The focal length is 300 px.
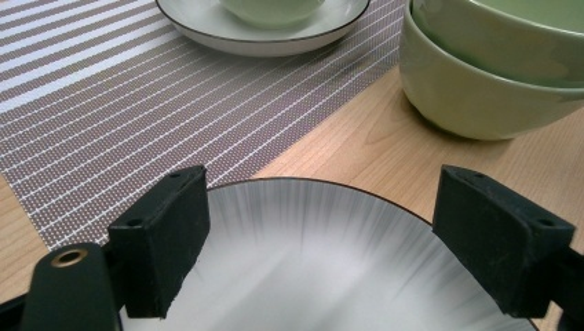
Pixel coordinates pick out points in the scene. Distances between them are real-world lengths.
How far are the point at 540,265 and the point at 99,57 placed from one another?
11.81 inches

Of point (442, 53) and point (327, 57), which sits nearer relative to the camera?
point (442, 53)

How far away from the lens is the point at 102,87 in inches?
8.77

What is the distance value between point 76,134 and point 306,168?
0.149 metres

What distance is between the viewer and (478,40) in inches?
6.18

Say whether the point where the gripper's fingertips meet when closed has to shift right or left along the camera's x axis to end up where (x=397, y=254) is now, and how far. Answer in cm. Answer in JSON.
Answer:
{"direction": "right", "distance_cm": 4.1}

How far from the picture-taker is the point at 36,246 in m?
0.141

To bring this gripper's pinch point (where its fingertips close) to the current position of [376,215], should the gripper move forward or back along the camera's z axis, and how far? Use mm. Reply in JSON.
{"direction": "forward", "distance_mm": 31}

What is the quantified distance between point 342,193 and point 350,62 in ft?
0.546

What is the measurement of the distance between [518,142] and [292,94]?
7.13 inches

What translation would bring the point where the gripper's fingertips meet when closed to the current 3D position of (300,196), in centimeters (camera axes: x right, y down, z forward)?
(-0.6, 0.8, 3.1)

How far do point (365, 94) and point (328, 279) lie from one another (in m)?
0.159

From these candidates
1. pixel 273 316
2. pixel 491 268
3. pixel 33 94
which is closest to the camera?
pixel 491 268

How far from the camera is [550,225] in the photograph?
6.4 centimetres

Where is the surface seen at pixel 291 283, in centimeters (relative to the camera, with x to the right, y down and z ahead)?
(-0.1, 5.7, 14.5)

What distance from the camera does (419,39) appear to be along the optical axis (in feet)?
0.590

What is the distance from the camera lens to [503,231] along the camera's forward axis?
70 millimetres

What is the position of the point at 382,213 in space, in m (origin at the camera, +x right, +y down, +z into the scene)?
(0.043, 0.023, 0.143)

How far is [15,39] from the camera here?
229 mm

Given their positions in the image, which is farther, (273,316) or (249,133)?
(249,133)

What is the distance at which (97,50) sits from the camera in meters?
0.250

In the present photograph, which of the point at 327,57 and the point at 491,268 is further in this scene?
the point at 327,57

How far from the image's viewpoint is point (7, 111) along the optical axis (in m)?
0.185

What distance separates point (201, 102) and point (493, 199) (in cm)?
21.2

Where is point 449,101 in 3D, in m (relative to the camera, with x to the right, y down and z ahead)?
(0.101, -0.041, 0.191)

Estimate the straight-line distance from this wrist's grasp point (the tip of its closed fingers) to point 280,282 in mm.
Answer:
60

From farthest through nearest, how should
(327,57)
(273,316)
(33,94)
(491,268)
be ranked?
(327,57) → (33,94) → (273,316) → (491,268)
